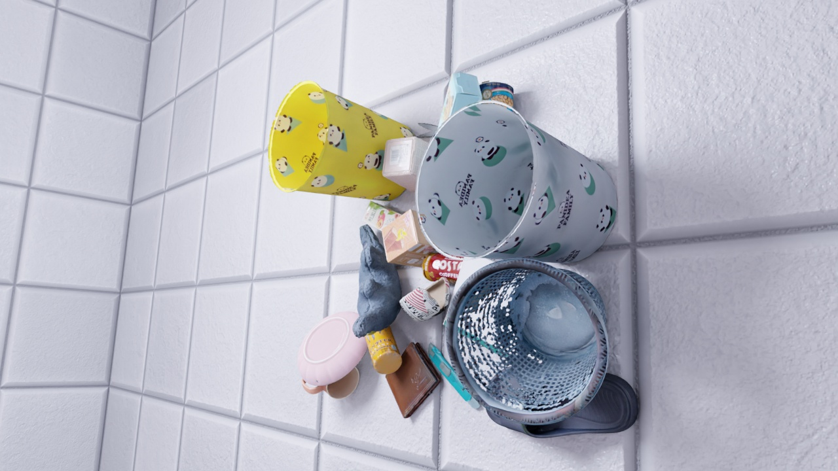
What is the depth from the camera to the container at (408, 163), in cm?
122.4
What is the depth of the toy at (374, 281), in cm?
125.0
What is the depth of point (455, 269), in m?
1.101
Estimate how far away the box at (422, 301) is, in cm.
115.7
